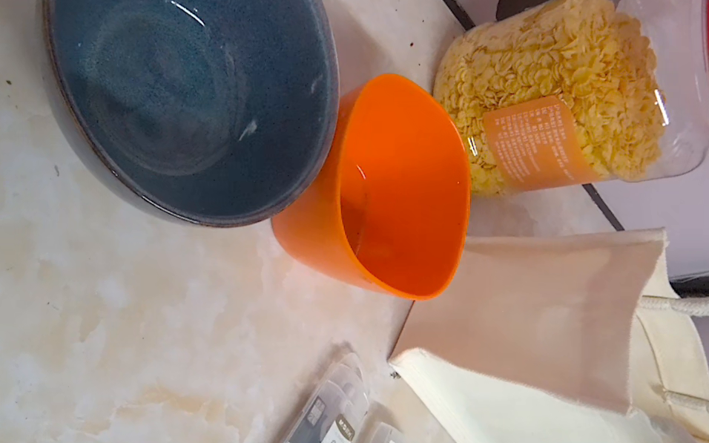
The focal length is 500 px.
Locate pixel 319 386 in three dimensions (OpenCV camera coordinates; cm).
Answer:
(-2.4, 10.0, 31.4)

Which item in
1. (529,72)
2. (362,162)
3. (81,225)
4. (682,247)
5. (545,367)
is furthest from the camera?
(682,247)

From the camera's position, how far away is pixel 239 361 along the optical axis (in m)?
0.280

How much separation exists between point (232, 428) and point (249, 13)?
21.2 cm

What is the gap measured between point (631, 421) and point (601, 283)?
0.245 ft

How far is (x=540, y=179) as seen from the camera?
411 mm

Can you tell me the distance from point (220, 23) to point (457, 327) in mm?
239

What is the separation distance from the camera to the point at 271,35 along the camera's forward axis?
0.265m

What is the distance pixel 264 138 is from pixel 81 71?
9.2 cm

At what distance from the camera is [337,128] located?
0.844 feet

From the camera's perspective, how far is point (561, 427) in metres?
0.334

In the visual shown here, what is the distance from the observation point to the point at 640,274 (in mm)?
312

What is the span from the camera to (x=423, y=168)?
1.114ft

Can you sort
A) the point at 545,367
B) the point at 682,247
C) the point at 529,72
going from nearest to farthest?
the point at 545,367 → the point at 529,72 → the point at 682,247

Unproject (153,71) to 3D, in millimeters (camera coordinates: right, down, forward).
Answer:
(-103, -71, 250)

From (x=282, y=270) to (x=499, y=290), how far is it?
0.510 ft

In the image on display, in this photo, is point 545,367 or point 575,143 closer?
point 545,367

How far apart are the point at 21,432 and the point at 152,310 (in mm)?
79

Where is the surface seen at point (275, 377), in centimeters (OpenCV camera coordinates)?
(-5.0, 9.1, 29.9)

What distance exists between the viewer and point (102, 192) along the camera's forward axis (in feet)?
0.764

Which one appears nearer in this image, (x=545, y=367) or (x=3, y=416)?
(x=3, y=416)

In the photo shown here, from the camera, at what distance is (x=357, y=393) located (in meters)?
0.327

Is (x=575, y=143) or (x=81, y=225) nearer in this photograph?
(x=81, y=225)
